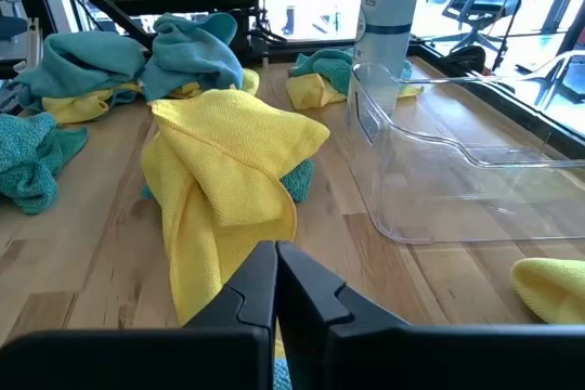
How big is the gap between the gripper tips and the teal towel at (15, 153) in metres? Digits only.

0.344

Robot: what's my move to the yellow towel at (547, 277) in my own frame, on all axes in metres? Digits only. Use signs: + is right and up and forward.

[+0.189, -0.077, +0.102]

